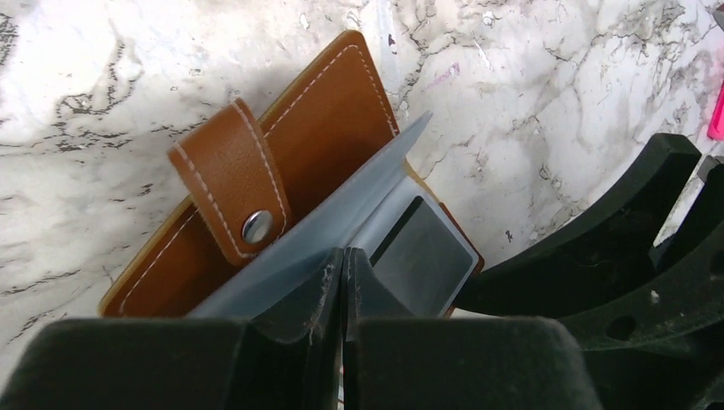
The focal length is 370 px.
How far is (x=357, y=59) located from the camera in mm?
130

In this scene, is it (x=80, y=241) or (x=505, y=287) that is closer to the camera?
(x=80, y=241)

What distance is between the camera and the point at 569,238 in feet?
0.54

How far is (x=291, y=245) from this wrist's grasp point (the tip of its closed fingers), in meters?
0.04

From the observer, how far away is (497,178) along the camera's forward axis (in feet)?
0.69

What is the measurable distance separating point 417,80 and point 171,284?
0.417 ft

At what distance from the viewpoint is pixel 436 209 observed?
0.17 metres

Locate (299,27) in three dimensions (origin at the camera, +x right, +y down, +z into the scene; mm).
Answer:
(-24, -66, 133)

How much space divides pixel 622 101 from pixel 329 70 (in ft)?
0.81

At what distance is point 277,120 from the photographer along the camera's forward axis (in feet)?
0.39

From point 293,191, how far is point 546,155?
173 mm

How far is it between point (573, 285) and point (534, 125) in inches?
3.82

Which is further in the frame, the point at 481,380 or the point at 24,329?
the point at 24,329

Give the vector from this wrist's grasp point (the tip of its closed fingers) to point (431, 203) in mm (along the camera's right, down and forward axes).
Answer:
(37, -21, 19)

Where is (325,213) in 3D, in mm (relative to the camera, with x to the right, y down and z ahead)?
(-13, 1, 121)

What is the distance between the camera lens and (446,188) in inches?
7.42

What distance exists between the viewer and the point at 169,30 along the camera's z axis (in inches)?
4.43

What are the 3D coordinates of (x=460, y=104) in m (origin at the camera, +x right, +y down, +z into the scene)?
(0.047, -0.052, 0.182)

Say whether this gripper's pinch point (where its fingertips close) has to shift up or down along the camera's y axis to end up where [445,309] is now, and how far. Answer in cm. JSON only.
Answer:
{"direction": "down", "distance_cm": 3.2}

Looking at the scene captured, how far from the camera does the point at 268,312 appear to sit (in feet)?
0.27

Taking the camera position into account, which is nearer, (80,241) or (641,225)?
(80,241)

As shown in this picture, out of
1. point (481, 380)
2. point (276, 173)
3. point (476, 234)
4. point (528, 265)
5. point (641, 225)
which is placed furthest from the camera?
point (476, 234)

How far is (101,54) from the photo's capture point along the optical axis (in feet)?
0.34

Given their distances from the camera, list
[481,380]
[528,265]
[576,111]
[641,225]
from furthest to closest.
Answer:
[576,111], [528,265], [641,225], [481,380]

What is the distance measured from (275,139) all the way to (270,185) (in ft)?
0.08

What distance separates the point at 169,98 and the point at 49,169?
0.04 metres

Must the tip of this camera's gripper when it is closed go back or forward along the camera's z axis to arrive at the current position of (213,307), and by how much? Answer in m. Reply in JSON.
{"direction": "back", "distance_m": 0.044}
